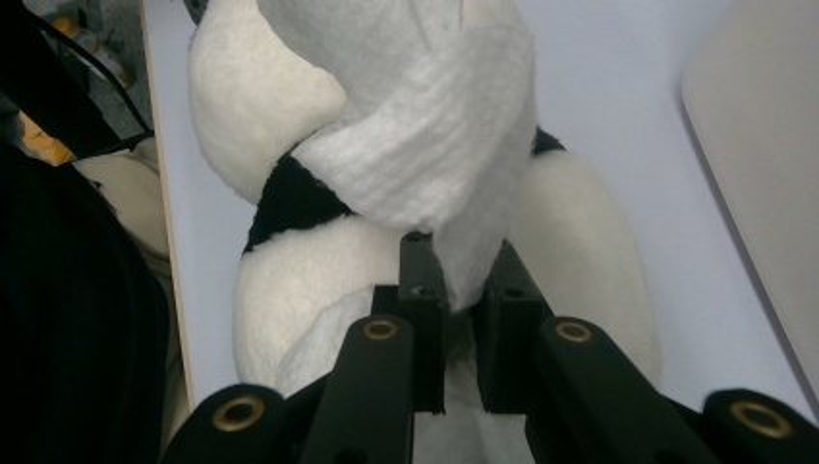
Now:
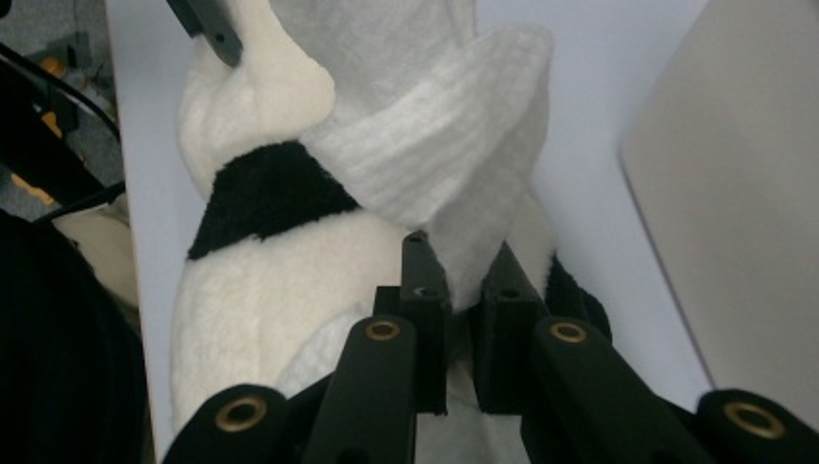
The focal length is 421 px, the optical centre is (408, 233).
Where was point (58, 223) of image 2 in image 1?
[80, 165]
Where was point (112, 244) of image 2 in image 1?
[135, 187]
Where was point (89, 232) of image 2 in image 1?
[111, 174]
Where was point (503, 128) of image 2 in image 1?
moved
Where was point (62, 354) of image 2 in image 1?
[87, 291]
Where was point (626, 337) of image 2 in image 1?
[683, 280]
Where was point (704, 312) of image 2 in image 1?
[774, 251]
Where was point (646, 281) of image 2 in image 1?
[704, 224]
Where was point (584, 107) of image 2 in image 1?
[640, 46]
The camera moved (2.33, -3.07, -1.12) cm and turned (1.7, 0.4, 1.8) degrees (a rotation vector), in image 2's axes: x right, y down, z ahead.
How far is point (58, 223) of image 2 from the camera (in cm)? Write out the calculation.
In image 1: (80, 165)
Lens distortion: small
Corrected for the turn = (80, 165) rotated by (-1.7, -0.4, -1.8) degrees = (75, 188)
Parallax in y = 188 - 223 = -35 px
Pixels from centre = 188 - 233 = -45 px
Depth = (focal length * move down - pixels from centre * move ahead) / parallax = (421 * (-3.07) - (-45) * (-1.12)) / (-35) = (-1292.47 - 50.4) / (-35) = -1342.87 / (-35) = 38.4 cm
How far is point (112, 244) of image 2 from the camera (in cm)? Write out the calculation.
In image 1: (135, 187)
Lens distortion: small
Corrected for the turn = (135, 187) rotated by (-1.7, -0.4, -1.8) degrees = (130, 208)
Parallax in y = 208 - 244 = -36 px
Pixels from centre = 208 - 233 = -25 px
Depth = (focal length * move down - pixels from centre * move ahead) / parallax = (421 * (-3.07) - (-25) * (-1.12)) / (-36) = (-1292.47 - 28) / (-36) = -1320.47 / (-36) = 36.7 cm
